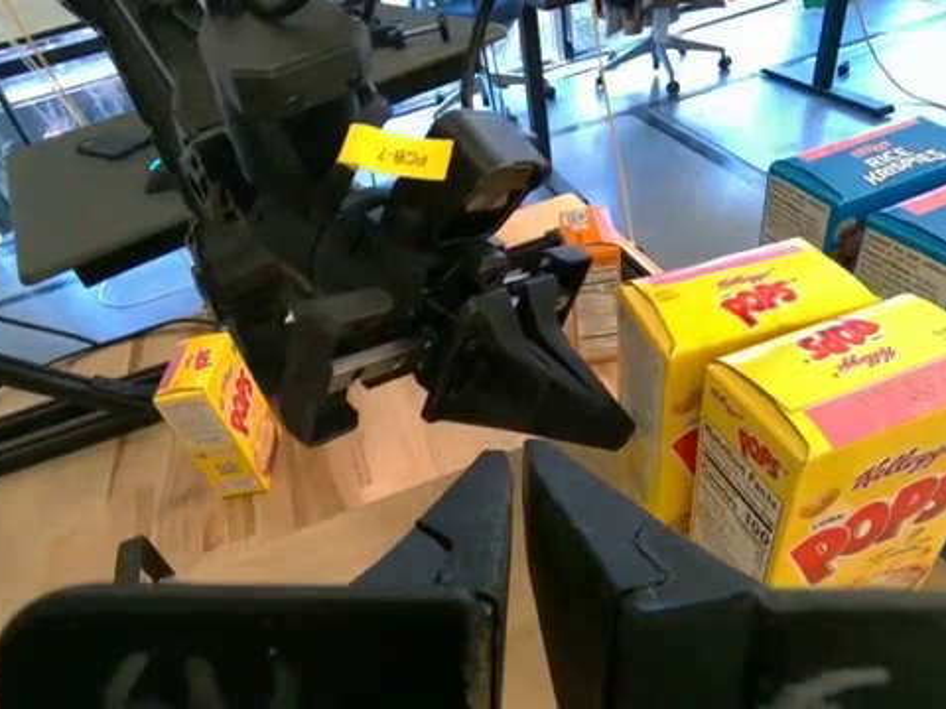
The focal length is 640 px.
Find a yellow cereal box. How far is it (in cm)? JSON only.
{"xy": [209, 400], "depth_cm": 47.5}
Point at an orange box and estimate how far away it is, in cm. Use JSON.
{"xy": [590, 233], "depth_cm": 53.7}
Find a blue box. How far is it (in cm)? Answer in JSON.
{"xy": [858, 176], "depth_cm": 25.4}
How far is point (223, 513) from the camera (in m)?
0.532
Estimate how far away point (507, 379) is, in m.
0.258
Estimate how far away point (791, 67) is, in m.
3.287
